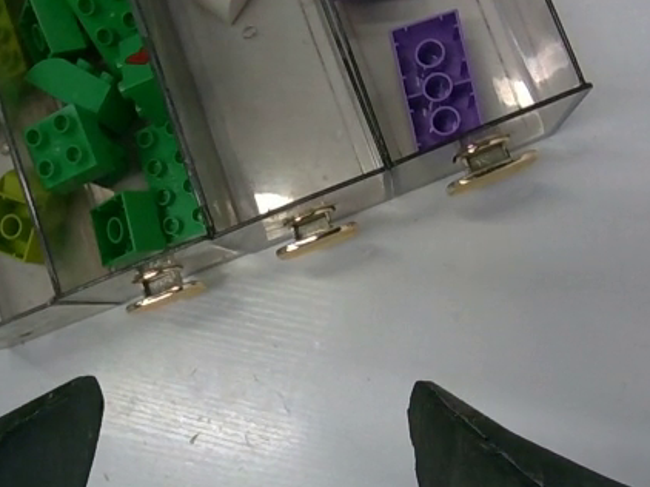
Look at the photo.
For a person standing where the camera is and facing the same way, which hand, right or left, is farther from the purple brick at (432, 54)?
left
Is the purple brick at (432, 54) farther from the left or right edge of the photo?
left
If a printer prints this photo starting from its top edge, which of the purple brick at (432, 54) or the dark green lego at (71, 150) gets printed first?
the purple brick
